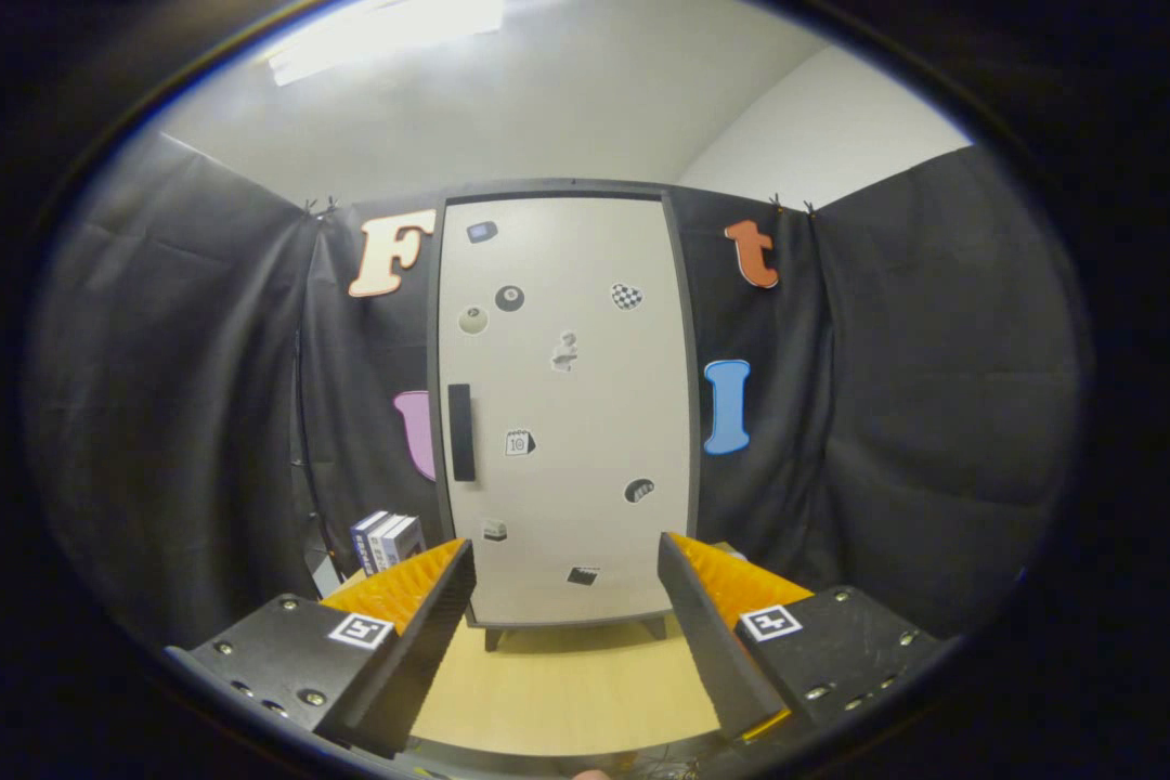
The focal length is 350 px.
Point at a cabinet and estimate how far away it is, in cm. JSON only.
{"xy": [566, 412], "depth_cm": 50.2}
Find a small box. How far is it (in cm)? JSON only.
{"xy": [387, 540], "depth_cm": 65.5}
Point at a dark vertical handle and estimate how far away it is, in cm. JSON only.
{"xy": [460, 431], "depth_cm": 47.6}
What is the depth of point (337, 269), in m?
0.907
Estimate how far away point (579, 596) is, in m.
0.523
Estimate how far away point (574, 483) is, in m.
0.508
